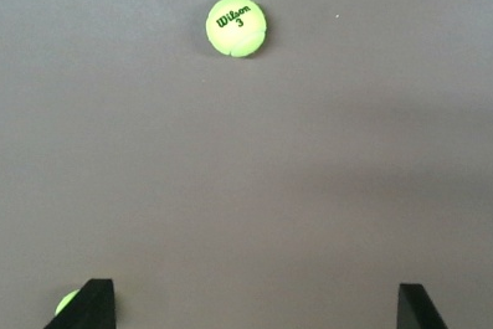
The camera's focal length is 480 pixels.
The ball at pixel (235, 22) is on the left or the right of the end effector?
left
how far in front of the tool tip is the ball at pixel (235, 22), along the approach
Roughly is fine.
38 centimetres
